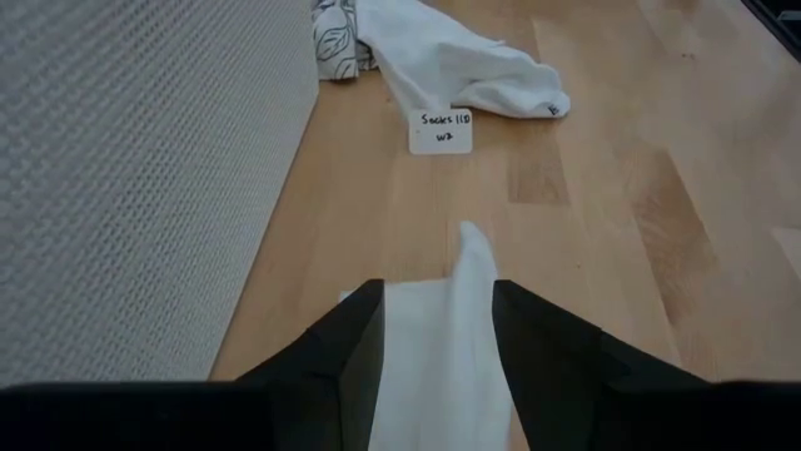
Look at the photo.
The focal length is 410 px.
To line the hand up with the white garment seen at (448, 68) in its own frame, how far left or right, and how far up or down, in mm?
You'd move 25 mm right and 67 mm up.
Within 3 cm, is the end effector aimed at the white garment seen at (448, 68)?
nope
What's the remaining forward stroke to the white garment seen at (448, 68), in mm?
About 256 mm, forward only.
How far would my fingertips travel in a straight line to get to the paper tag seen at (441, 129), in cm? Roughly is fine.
23 cm from the fingertips.
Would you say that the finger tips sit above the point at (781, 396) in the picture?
Yep.
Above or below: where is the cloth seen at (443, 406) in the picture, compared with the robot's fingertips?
In the picture, the cloth seen at (443, 406) is below the robot's fingertips.
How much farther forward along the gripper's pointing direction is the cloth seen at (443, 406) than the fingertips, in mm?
54 mm or so.
